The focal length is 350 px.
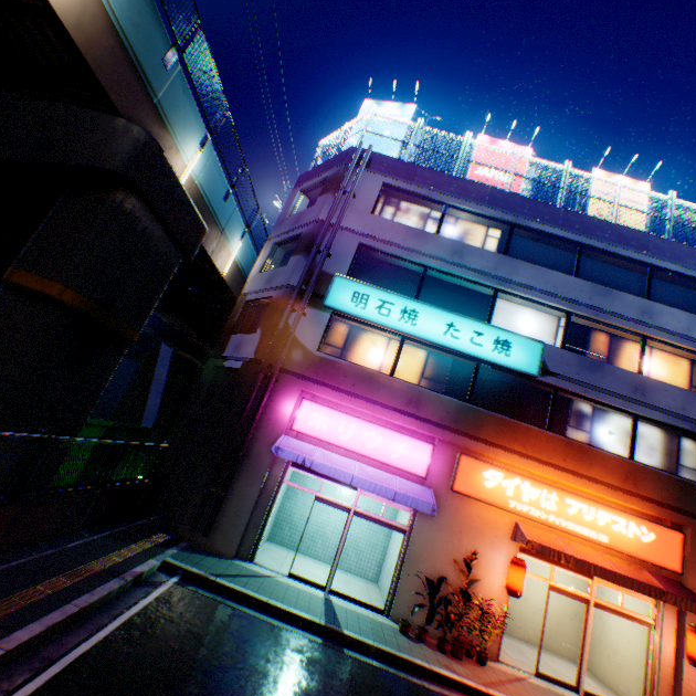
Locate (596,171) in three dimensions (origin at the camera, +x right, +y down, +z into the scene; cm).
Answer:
(1202, -856, 1722)

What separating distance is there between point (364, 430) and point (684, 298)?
13.8 meters

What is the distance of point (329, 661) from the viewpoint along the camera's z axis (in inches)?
292

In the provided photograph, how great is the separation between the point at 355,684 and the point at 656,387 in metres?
12.8

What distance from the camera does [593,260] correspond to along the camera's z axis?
1438 cm

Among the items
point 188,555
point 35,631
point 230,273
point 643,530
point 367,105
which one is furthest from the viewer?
point 367,105

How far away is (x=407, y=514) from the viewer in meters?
12.3

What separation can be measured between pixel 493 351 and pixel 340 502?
23.5ft

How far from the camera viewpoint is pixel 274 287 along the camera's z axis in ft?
44.8

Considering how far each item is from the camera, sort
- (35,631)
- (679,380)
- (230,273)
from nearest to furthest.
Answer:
(35,631) < (679,380) < (230,273)

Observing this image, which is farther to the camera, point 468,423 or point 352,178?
point 352,178

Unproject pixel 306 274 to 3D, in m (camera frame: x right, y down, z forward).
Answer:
(-1.51, -2.65, 12.70)

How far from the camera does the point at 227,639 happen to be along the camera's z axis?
22.6 feet

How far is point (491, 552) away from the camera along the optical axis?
424 inches

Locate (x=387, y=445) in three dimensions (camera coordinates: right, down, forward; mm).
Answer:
(1251, 3153, 11421)

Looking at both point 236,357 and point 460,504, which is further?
point 236,357

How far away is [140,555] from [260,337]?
699 centimetres

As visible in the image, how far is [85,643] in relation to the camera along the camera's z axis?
5468 mm

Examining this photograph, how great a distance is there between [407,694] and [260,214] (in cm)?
1767

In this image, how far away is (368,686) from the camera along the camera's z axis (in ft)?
23.1

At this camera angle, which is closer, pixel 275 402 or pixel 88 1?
pixel 88 1

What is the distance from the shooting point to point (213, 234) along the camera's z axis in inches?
554

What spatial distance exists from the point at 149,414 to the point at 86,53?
3743 centimetres
